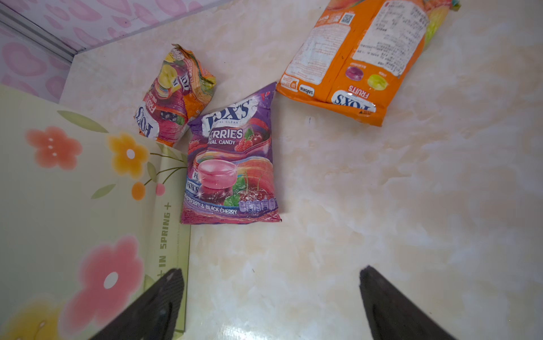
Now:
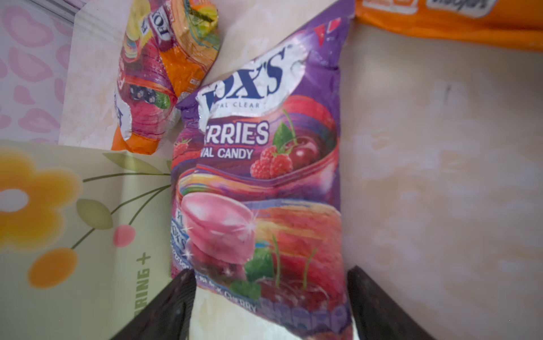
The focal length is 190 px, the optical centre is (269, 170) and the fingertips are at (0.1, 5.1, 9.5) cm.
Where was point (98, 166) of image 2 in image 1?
[154, 148]
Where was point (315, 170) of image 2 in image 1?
[261, 145]
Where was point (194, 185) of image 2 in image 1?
[206, 156]
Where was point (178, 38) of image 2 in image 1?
[193, 89]
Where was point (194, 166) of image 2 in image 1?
[205, 149]
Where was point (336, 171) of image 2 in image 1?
[270, 146]
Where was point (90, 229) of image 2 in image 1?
[150, 179]
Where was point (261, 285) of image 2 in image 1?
[239, 194]
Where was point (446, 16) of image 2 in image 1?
[304, 94]
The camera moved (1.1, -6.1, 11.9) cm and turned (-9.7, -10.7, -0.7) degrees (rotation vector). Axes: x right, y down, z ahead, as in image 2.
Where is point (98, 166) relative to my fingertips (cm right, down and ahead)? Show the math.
Same point in image 1: (154, 148)
Lens distortion: small
Corrected for the turn = (154, 148) rotated by (9.7, 10.7, 0.7) degrees = (196, 117)
Disparity in x = 196 - 98 = 98 px
Pixels from centre = 196 - 269 = -73 px
Depth = (focal length * move right - pixels from centre * move ahead) / disparity = (190 * 1.1 - (-73) * 11.9) / 98 = (209 - (-868.7)) / 98 = 1077.7 / 98 = 11.0 cm
Right of the camera = (x - centre x) * depth / focal length = (98 - 269) * 11.0 / 190 = -9.9 cm
Down from the camera = (y - centre y) * depth / focal length = (166 - 170) * 11.0 / 190 = -0.2 cm
Offset = (right, down, depth) - fingertips = (-9.9, -0.2, 11.0) - (0.1, 5.1, 9.5) = (-10.0, -5.3, 1.5) cm
Between the fingers? no
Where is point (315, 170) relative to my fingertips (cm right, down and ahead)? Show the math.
Same point in image 1: (261, 145)
Lens distortion: small
Corrected for the turn = (261, 145) rotated by (9.7, 10.7, 0.7) degrees = (298, 111)
Disparity in y = 111 - 170 = -59 px
Pixels from centre = 111 - 170 = -59 px
Depth = (focal length * move down - pixels from centre * move ahead) / disparity = (190 * (-6.1) - (-59) * 11.9) / (-59) = (-1159 - (-702.1)) / (-59) = -456.9 / (-59) = 7.7 cm
Right of the camera = (x - centre x) * depth / focal length = (315 - 269) * 7.7 / 190 = 1.9 cm
Down from the camera = (y - centre y) * depth / focal length = (170 - 170) * 7.7 / 190 = 0.0 cm
Offset = (right, down, depth) - fingertips = (1.9, 0.0, 7.7) - (0.1, 5.1, 9.5) = (1.8, -5.1, -1.8) cm
Between the fingers? no
